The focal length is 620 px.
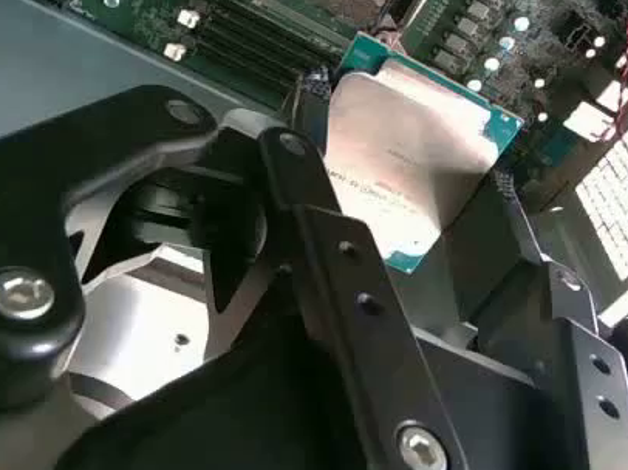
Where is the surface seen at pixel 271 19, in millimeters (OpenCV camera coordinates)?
(-22, -114, 317)

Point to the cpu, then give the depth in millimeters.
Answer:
(424, 169), 156 millimeters

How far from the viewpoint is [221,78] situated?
340 mm

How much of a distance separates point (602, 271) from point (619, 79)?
3.96 inches

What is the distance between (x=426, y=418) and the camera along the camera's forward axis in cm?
6.9

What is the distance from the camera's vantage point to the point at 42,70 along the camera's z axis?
282mm

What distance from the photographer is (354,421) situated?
6.6 cm

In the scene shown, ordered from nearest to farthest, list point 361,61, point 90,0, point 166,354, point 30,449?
1. point 30,449
2. point 361,61
3. point 90,0
4. point 166,354

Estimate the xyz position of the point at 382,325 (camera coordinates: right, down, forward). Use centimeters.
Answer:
(0.9, 1.1, 7.8)

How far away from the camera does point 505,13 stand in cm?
30.7

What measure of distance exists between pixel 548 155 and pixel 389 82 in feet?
0.781

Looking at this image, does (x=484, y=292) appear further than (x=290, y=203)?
Yes

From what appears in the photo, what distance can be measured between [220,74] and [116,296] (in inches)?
7.00

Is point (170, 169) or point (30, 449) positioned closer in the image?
point (30, 449)

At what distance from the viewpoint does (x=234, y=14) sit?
0.315m

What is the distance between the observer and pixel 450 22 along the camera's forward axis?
0.312 meters

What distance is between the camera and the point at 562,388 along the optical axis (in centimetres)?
8.8

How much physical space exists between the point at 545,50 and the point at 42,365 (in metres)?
0.317
